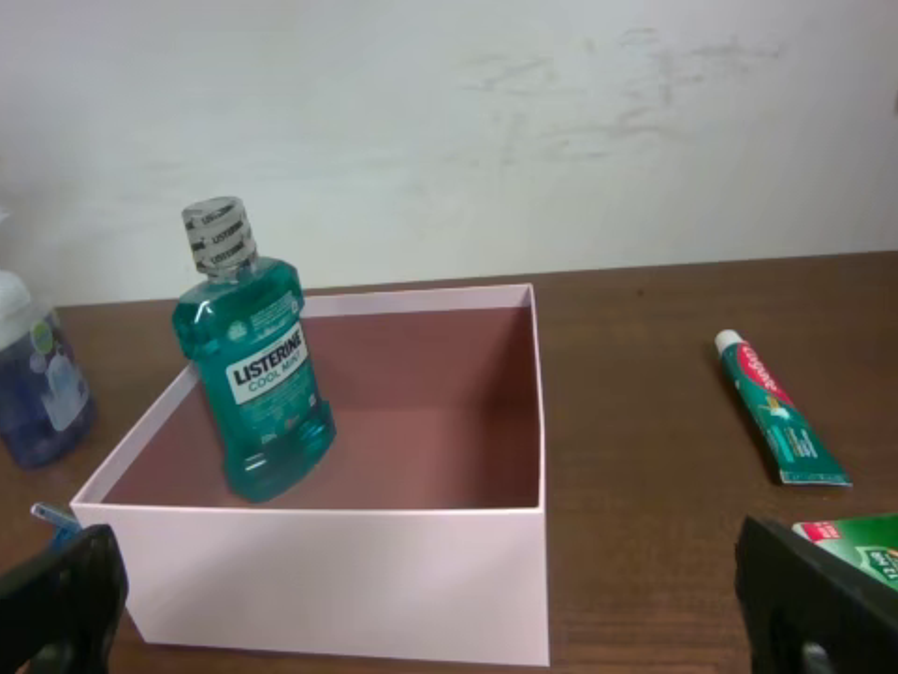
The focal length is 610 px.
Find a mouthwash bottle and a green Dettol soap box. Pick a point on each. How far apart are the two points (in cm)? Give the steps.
Mouthwash bottle: pixel (238, 326), depth: about 31.8 cm
Green Dettol soap box: pixel (887, 543), depth: about 25.5 cm
Difference in the image plane: about 30.7 cm
Depth difference = 31.8 - 25.5 = 6.3 cm
Total distance = sqrt(difference in the image plane^2 + depth difference^2) = sqrt(30.7^2 + 6.3^2) = 31.3 cm
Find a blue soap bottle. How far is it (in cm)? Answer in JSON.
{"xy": [14, 354], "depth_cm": 40.6}
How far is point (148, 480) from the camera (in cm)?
29.3
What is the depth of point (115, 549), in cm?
9.5
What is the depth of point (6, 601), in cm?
7.0
